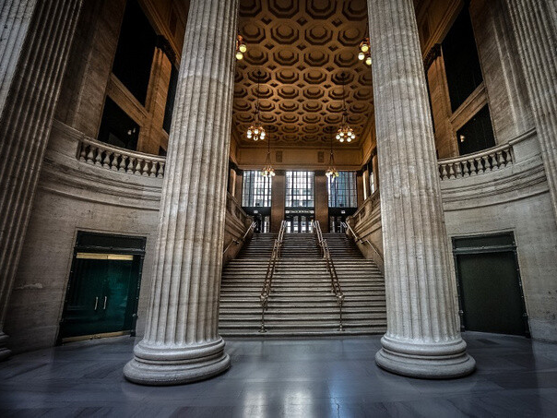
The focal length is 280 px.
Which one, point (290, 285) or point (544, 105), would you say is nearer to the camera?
point (544, 105)

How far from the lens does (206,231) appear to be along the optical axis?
13.4ft

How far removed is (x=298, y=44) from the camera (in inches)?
504

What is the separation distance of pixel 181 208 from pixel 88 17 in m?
7.39

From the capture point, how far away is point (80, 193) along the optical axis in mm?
6484

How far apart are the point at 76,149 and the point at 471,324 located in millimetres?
10732

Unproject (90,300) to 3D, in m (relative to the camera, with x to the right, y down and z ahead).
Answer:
(-4.36, 2.12, 6.53)

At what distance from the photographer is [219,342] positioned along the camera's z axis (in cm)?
399

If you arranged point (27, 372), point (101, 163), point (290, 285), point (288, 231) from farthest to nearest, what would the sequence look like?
point (288, 231) > point (290, 285) > point (101, 163) > point (27, 372)

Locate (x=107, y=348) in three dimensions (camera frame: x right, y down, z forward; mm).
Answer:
(-3384, 2759, 5562)

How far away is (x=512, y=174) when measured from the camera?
6.56 meters

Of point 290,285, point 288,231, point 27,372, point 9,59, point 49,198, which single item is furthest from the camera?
point 288,231

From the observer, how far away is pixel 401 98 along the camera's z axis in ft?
14.9

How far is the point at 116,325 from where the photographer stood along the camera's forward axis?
270 inches

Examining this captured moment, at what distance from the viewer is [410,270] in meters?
3.93

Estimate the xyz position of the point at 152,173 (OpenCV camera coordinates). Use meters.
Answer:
(-3.43, -0.96, 7.63)

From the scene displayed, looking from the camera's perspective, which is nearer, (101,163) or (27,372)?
(27,372)

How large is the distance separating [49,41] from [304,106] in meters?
13.4

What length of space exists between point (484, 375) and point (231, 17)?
6950 millimetres

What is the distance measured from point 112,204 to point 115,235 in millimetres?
785

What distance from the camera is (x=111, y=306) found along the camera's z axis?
684cm

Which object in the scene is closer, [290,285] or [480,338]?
[480,338]

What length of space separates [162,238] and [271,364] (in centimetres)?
253
